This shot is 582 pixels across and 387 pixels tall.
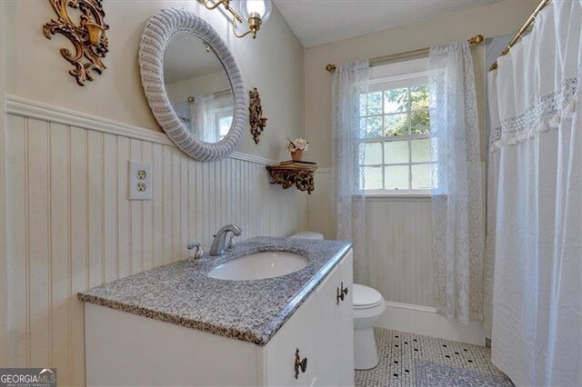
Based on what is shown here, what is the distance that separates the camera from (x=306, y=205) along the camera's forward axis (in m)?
2.29

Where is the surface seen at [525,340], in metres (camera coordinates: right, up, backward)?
(1.16, -0.73, -1.31)

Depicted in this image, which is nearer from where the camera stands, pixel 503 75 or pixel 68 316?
pixel 68 316

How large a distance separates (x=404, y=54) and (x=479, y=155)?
91cm

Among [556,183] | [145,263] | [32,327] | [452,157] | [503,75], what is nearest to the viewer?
[32,327]

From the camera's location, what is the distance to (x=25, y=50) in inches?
24.0

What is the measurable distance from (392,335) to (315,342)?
1.54 meters

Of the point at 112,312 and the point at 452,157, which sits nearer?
the point at 112,312

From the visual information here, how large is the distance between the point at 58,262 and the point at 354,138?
1869 mm

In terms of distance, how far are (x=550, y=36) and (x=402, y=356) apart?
1880 mm

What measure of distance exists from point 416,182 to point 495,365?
1.24m

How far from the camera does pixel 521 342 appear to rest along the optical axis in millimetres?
1343

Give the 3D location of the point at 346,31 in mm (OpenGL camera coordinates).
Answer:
(438, 1291, -2105)

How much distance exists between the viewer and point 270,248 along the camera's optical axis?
4.03 ft

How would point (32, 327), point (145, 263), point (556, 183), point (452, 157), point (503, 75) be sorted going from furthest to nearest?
1. point (452, 157)
2. point (503, 75)
3. point (556, 183)
4. point (145, 263)
5. point (32, 327)

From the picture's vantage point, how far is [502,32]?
1.78 meters

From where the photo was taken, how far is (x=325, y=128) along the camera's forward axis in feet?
7.44

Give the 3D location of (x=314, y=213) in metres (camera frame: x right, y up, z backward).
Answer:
(0.20, -0.17, -2.31)

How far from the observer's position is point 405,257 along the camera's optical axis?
6.62 ft

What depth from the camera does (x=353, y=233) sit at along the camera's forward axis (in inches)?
81.8

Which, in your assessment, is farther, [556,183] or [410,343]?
[410,343]

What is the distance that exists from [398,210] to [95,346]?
75.5 inches

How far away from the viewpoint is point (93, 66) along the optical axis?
0.74 meters
